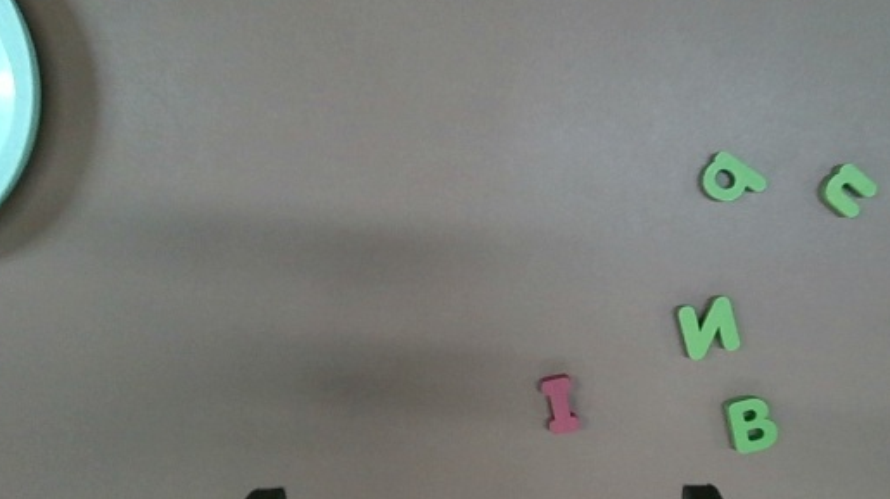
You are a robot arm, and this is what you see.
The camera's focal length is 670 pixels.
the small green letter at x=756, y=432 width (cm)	2.5
